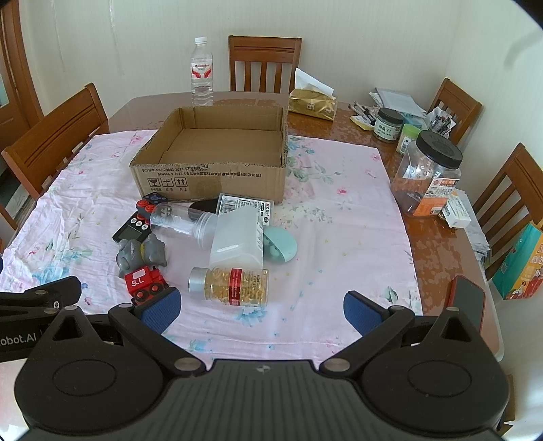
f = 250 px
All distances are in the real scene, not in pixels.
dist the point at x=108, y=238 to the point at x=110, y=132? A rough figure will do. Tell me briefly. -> Just about 419mm.
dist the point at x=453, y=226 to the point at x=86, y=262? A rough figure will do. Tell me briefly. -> Just about 643mm.
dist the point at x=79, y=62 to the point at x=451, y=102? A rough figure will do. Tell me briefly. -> Just about 2346mm.
